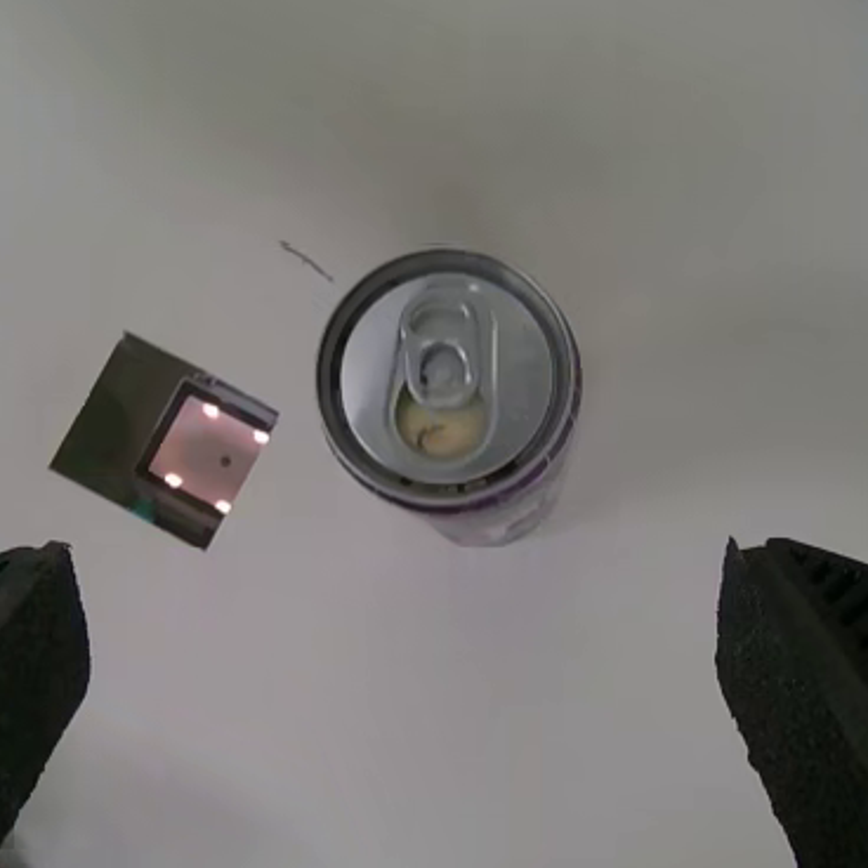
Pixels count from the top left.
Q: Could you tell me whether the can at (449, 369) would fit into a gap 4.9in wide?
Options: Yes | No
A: Yes
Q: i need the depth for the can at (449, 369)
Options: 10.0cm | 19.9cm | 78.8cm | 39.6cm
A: 19.9cm
